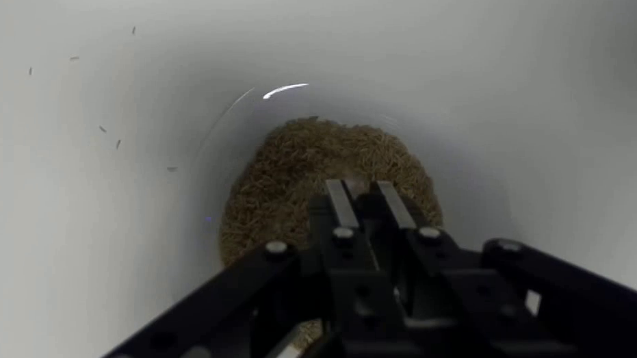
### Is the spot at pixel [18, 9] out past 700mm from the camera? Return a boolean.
False

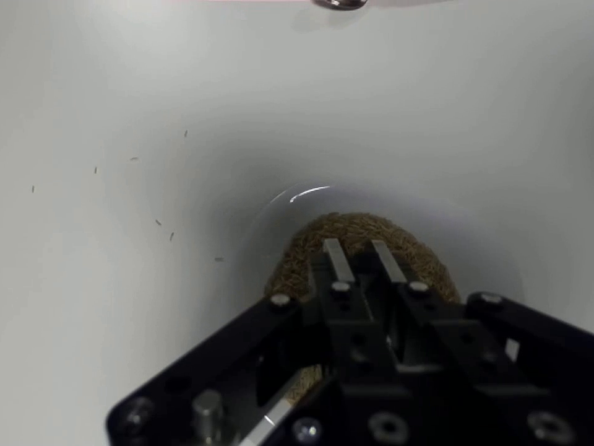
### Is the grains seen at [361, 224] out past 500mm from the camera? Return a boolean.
False

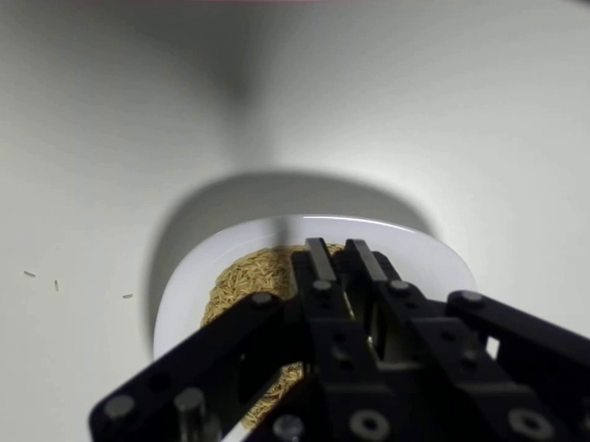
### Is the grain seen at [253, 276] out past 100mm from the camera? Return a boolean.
True

